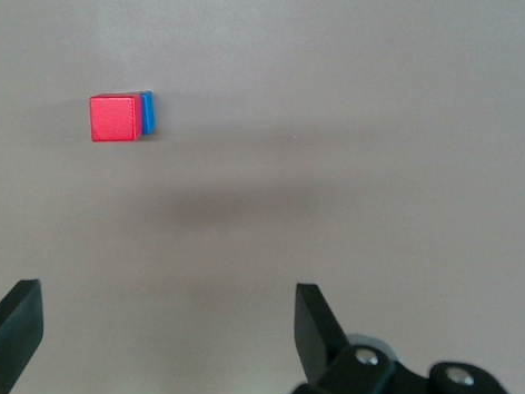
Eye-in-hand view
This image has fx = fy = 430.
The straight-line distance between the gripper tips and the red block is 32.5 centimetres.
